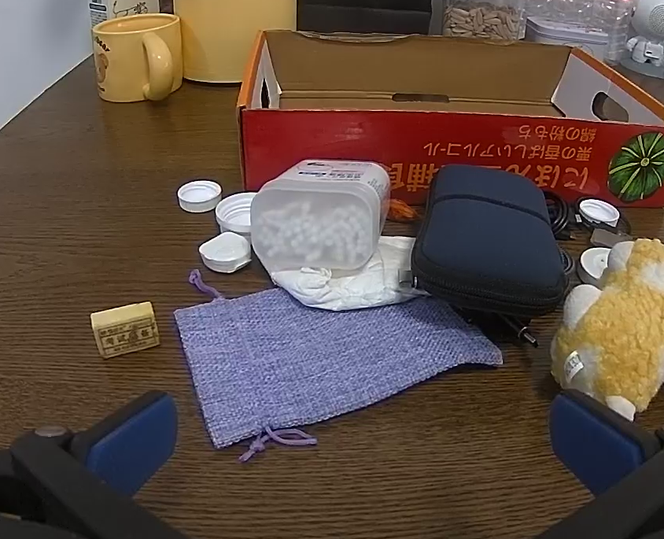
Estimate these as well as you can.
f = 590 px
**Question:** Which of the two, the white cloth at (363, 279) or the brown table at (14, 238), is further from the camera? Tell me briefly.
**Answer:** The brown table is further.

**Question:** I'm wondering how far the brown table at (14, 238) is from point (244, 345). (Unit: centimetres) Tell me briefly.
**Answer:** Around 20.6 cm, point to point.

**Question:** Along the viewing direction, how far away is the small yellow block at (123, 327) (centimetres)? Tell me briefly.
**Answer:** Close to 27.0 cm.

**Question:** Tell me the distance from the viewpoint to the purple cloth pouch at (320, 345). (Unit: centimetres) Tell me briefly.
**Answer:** Around 27.8 cm.

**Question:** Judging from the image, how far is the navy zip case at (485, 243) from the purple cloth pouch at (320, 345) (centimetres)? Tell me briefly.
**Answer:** Straight line: 9.2 cm.

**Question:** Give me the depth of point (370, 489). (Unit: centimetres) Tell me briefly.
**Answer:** 22.3 cm or so.

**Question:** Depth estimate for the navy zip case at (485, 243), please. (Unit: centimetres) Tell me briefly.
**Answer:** Depth: 27.1 cm.

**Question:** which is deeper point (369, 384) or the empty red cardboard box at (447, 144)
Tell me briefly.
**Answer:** Probably the empty red cardboard box at (447, 144).

